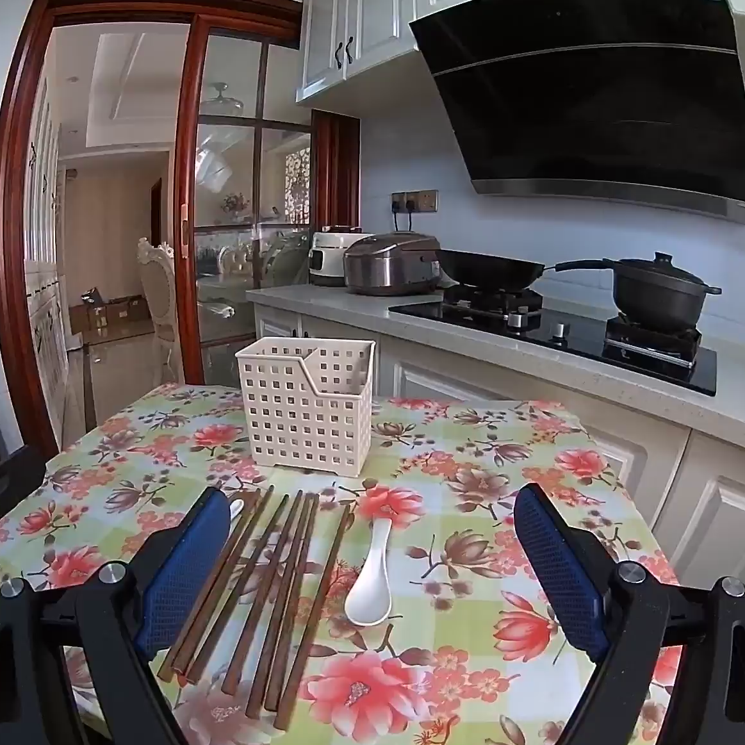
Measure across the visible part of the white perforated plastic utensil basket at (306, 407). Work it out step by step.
Actual size ≈ 16.3 cm
Edge pixels: (299, 467), (306, 338)
Size in the image = √((306 - 299)² + (467 - 338)²) = 129 px
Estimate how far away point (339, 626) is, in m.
0.27
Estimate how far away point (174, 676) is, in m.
0.20
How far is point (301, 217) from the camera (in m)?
1.77
